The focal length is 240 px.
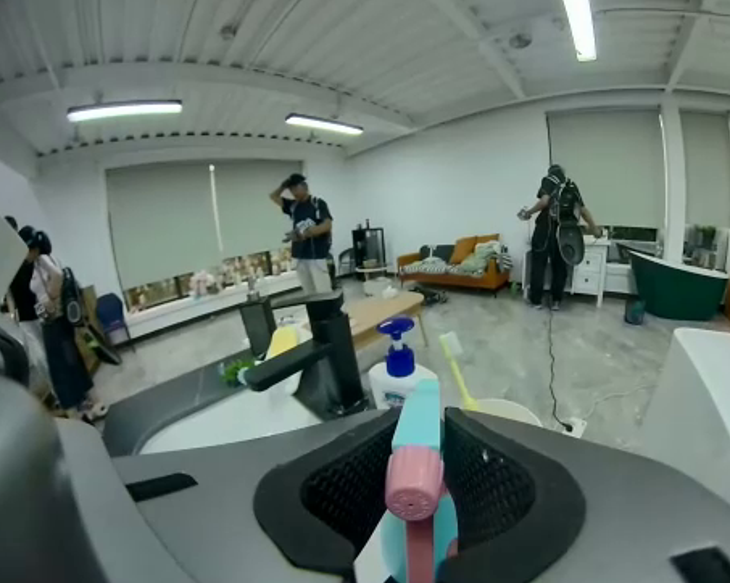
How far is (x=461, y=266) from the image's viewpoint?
3162 millimetres

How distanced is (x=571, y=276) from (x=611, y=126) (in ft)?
7.01

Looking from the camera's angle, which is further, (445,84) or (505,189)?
(505,189)

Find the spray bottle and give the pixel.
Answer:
(418, 482)

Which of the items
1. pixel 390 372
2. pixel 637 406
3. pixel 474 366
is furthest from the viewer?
pixel 474 366

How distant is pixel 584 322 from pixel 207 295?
5125 millimetres

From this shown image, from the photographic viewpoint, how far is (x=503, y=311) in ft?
7.81

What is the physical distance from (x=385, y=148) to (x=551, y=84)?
3.03 meters

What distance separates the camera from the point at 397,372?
226 millimetres

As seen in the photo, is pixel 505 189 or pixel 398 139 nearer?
pixel 505 189

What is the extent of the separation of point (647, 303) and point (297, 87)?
179.71 inches

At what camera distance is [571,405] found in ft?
3.15

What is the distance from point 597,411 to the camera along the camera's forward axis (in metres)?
0.84

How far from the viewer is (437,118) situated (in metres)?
3.25

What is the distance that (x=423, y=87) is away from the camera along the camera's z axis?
2588 mm

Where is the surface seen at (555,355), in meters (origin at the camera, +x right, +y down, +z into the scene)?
(1.396, 0.491, 1.426)

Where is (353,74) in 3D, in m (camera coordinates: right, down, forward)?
(-0.258, -2.503, 2.325)

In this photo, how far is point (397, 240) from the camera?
15.034 ft
